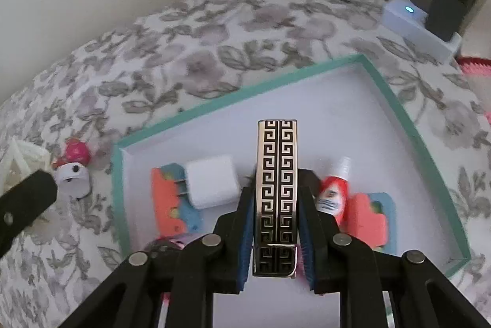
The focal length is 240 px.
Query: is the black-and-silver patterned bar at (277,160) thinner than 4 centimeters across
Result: yes
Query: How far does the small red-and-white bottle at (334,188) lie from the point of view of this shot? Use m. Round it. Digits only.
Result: 0.19
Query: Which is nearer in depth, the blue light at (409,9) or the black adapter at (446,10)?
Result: black adapter
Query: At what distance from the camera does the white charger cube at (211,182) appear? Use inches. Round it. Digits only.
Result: 8
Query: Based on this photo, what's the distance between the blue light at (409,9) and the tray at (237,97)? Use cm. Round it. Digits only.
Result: 26
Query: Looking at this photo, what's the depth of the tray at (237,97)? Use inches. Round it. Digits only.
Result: 9
